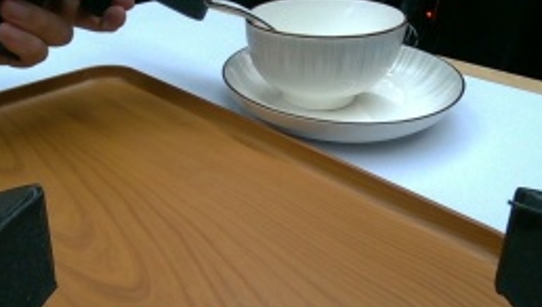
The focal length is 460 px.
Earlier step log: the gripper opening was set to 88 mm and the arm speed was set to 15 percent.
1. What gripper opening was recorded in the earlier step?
88 mm
2. Straight-line distance, the tray at pixel (103,205) to pixel (534,150)? Answer in a sentence.
The direct distance between the tray at pixel (103,205) and pixel (534,150) works out to 30 centimeters.
3. Estimate depth: the saucer at pixel (419,89). Answer in a sentence.
The camera's distance to the saucer at pixel (419,89) comes out to 39 centimeters.
4. How far do you reckon the saucer at pixel (419,89) is from pixel (225,265)? Answer in a sentence.
Measured point to point, the saucer at pixel (419,89) and pixel (225,265) are 24 centimeters apart.
5. Could you estimate how far pixel (534,150) is from the camera? Answer in a sentence.
From the viewpoint of this photo, pixel (534,150) is 35 centimeters away.
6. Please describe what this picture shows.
A white cup with a dark rim sits on a matching saucer beside a brown wood-grain tray on a white surface, while a hand at the upper left holds a dark-handled object near a metal utensil that reaches the cup, and dark gripper jaws appear at the lower edges.
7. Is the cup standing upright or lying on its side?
The cup is standing upright.
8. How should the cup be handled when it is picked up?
It should be grasped gently and kept level, as it appears to be fragile and has a utensil resting at its rim.
